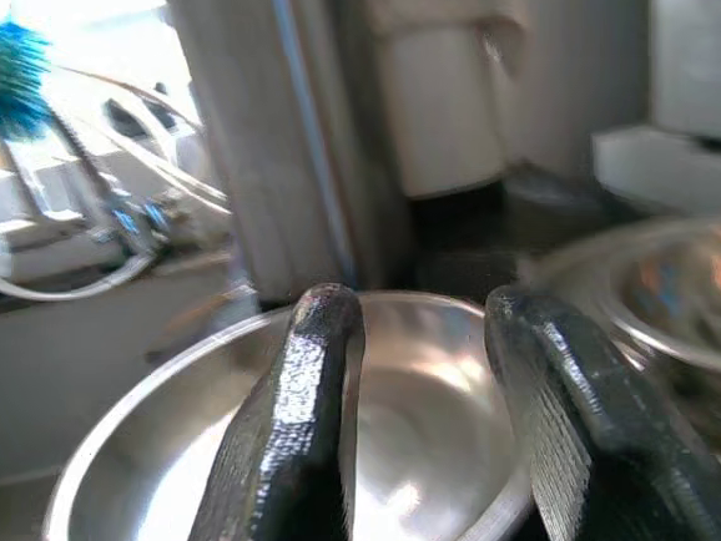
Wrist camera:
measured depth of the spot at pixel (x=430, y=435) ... 21.1 cm
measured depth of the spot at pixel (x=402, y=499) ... 19.0 cm
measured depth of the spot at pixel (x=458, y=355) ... 22.4 cm
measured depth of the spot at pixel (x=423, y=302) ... 24.2 cm
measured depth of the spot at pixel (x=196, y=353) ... 26.7 cm
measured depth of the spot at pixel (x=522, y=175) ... 54.3 cm
